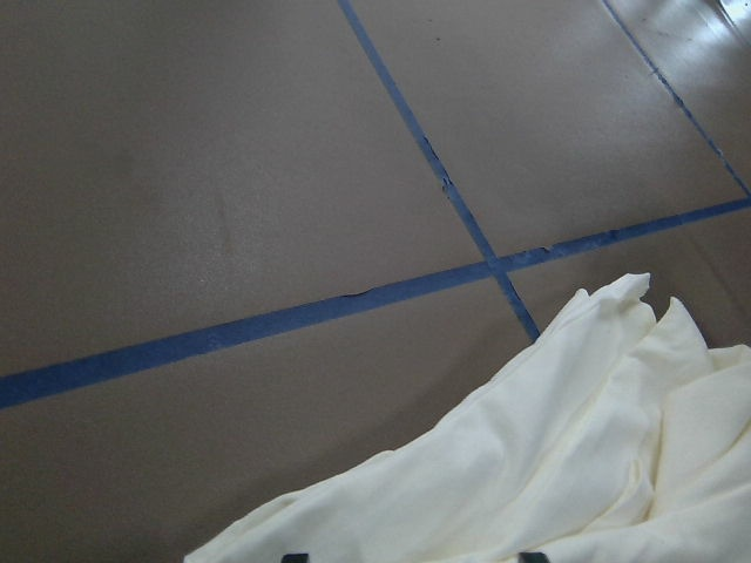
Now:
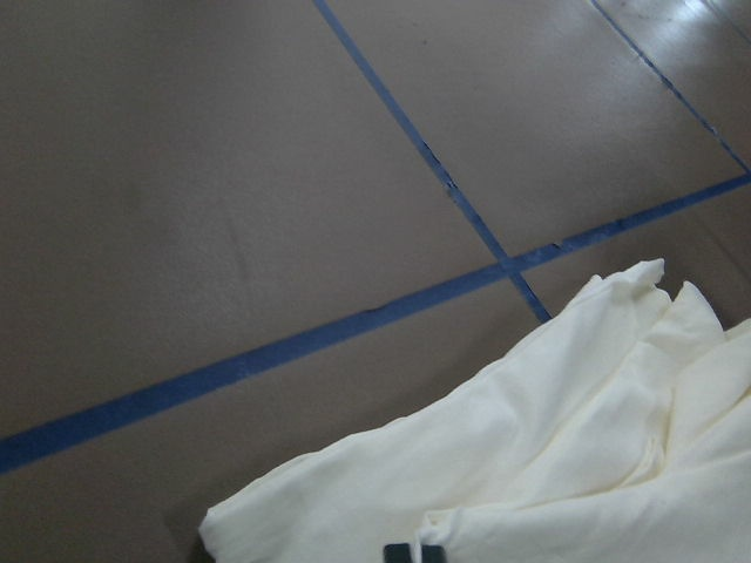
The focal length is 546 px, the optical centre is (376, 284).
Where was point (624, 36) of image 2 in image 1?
[641, 51]
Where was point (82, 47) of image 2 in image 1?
out of view
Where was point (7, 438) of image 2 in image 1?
out of view
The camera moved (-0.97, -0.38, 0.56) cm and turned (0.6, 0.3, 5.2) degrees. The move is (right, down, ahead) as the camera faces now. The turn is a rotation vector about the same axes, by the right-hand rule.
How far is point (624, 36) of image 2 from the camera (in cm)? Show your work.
Same point in image 1: (641, 51)
Lens distortion: small
Without the rotation = (641, 51) rotated by (-0.6, -0.3, -5.2) degrees = (615, 36)
Parallax in x = 615 - 624 = -9 px, too small to triangulate
Estimated depth: about 62.1 cm
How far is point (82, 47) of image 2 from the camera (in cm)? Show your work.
Same point in image 1: out of view, so can't triangulate
Estimated depth: about 27.8 cm
